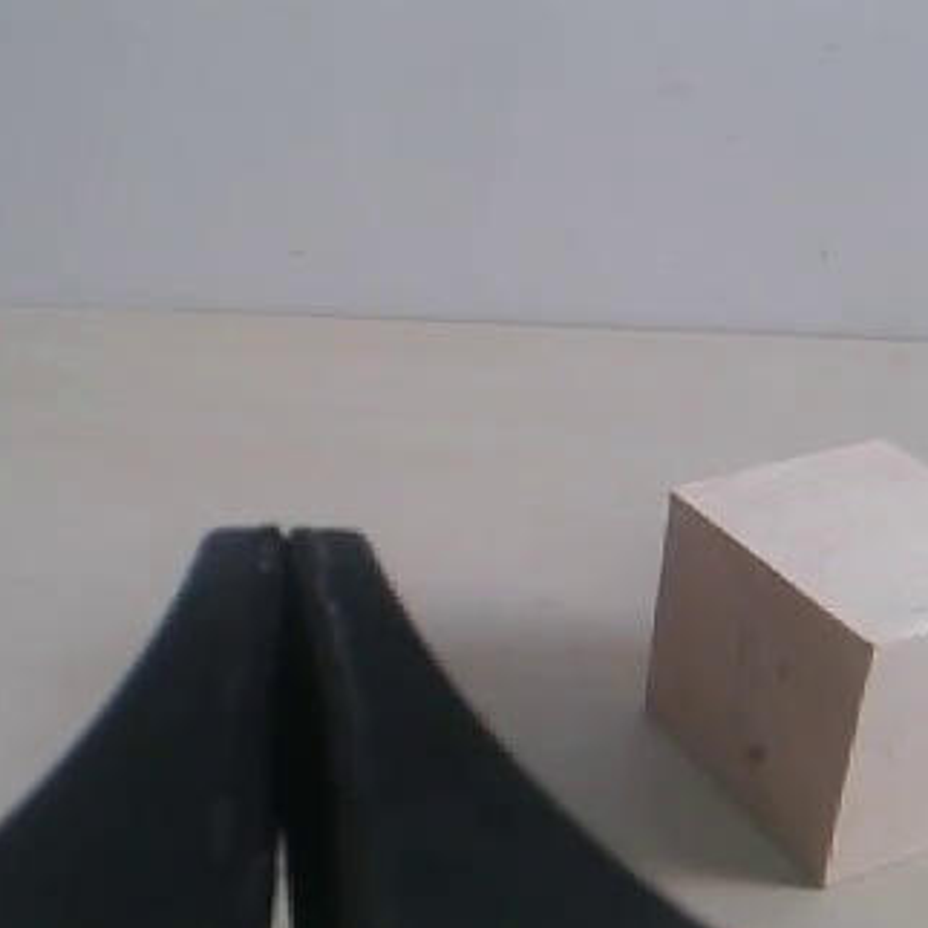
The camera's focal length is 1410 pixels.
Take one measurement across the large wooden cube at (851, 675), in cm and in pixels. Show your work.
Actual span ≈ 12.4 cm
Endpoints: (798, 868), (911, 457)
Apparent span = sqrt((911 - 798)^2 + (868 - 457)^2) = 426 px
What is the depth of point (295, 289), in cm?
70.8
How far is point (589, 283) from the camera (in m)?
0.699
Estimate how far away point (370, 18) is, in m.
0.657
